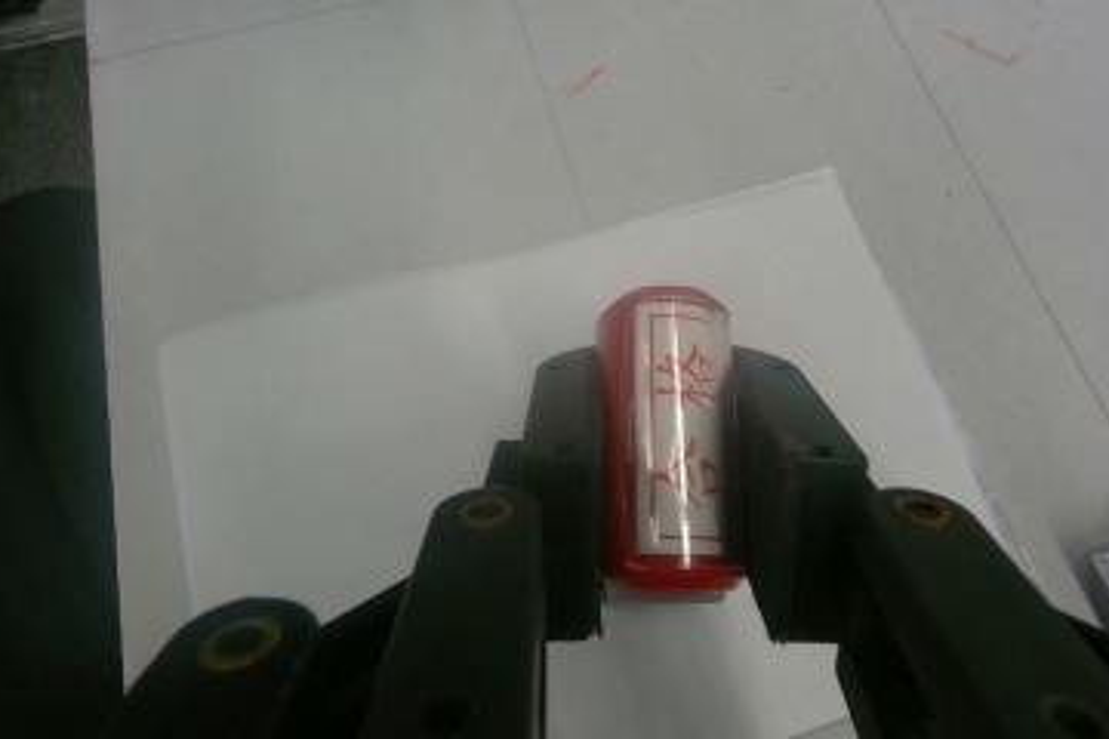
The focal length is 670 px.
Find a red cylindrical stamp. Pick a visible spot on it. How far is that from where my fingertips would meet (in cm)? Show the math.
Where the fingertips would meet: at (655, 407), depth ≈ 11.2 cm
Red cylindrical stamp: at (660, 334), depth ≈ 9.4 cm
Ahead = object depth - fingertip depth = 9.4 - 11.2 = -1.8 cm
Right of the fingertips ≈ -0.1 cm
Down from the fingertips ≈ -1.1 cm
Total distance = sqrt(ahead^2 + right^2 + down^2) = sqrt((-1.8)^2 + (-0.1)^2 + (-1.1)^2) = 2.1 cm
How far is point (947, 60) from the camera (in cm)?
16.8
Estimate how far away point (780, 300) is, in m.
0.143
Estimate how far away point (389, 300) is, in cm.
14.4
